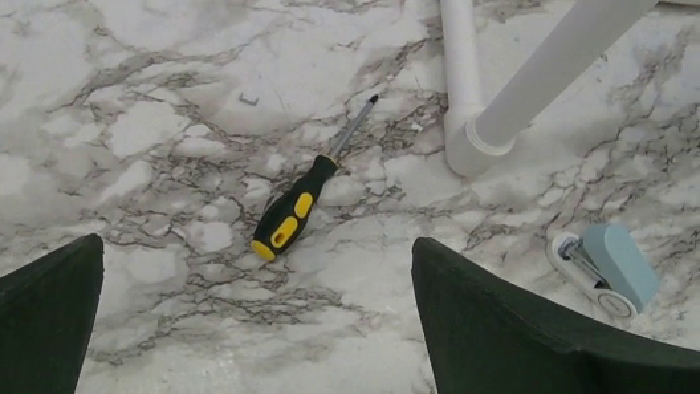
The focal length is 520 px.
Q: Say how far the tool tip is from the yellow-and-black screwdriver @ (280,227). Measure in inches. Number only.
A: 7.1
